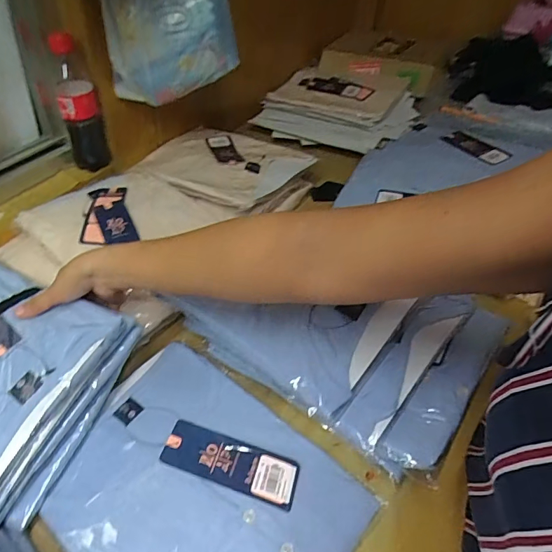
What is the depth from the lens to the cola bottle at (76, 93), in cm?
61.0
